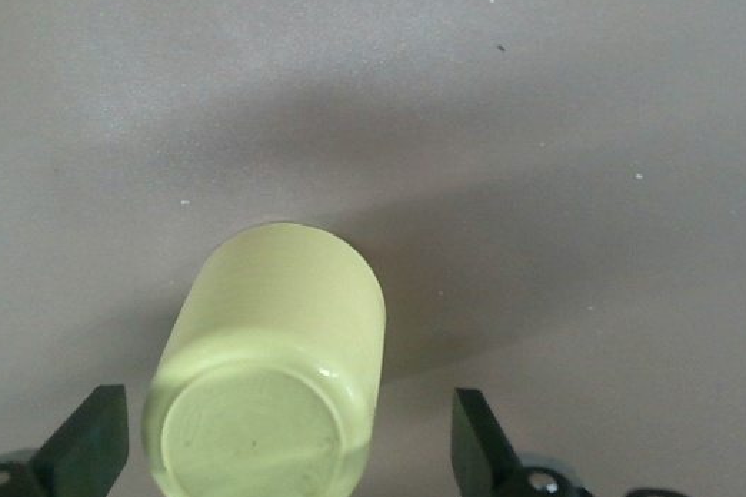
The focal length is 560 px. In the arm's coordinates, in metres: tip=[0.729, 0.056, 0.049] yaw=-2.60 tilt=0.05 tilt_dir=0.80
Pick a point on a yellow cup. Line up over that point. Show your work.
Yellow cup: at (260, 409)
Spot straight below the gripper: (295, 401)
Gap right in the picture ≈ -0.005 m
Gap up in the picture ≈ 0.016 m
Picture right, in the arm's axes = (cos(yaw), sin(yaw)) = (cos(-2.60), sin(-2.60)) = (-0.857, -0.516)
Picture up, in the arm's axes = (-sin(yaw), cos(yaw)) = (0.516, -0.857)
Move = gap right × picture right + gap up × picture up = -0.005 × (-0.857, -0.516) + 0.016 × (0.516, -0.857) = (0.013, -0.011) m
Target = tip + move = (0.729, 0.056) + (0.013, -0.011) = (0.742, 0.045) m
Distance to move = √(0.013² + (-0.011)²) = 0.017 m
Lined up before moving (within 0.02 m)? 0.017 < 0.02, so yes
